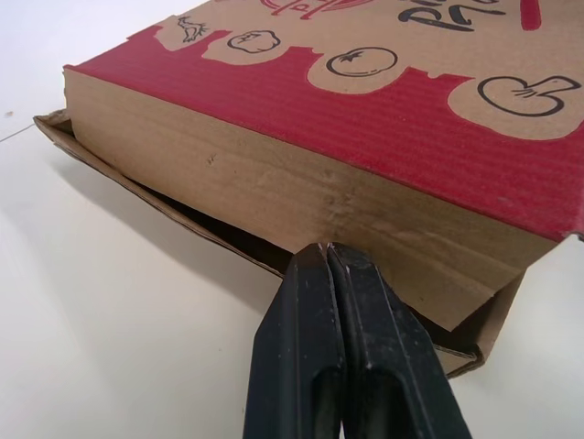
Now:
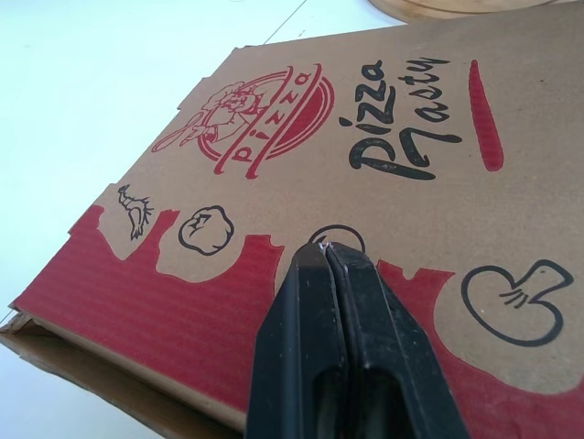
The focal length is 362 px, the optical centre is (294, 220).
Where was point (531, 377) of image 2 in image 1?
[525, 131]
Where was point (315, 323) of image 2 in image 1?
on the gripper
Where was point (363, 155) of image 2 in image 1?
[412, 15]
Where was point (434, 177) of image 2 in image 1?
[473, 30]
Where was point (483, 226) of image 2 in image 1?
[509, 57]
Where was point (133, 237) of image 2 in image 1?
[185, 41]
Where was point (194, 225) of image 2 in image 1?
[243, 38]
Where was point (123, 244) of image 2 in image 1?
[175, 43]
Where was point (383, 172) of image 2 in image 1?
[427, 25]
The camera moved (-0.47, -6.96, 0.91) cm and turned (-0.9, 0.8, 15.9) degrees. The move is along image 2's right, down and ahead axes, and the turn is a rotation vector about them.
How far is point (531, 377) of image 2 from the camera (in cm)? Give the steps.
In image 1: (525, 131)
Lens distortion: small
Corrected for the turn = (525, 131) rotated by (0.9, -0.8, -15.9) degrees = (485, 67)
Parallax in y = 67 - 377 = -310 px
Pixels from centre = 67 - 220 = -153 px
Depth = (focal length × move down - pixels from centre × move ahead) / parallax = (362 × (-6.96) - (-153) × 0.91) / (-310) = (-2519.52 - (-139.23)) / (-310) = -2380.29 / (-310) = 7.7 cm
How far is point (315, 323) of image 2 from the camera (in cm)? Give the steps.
In image 1: it moves with the camera, so can't triangulate
Estimated depth ≈ 6.4 cm
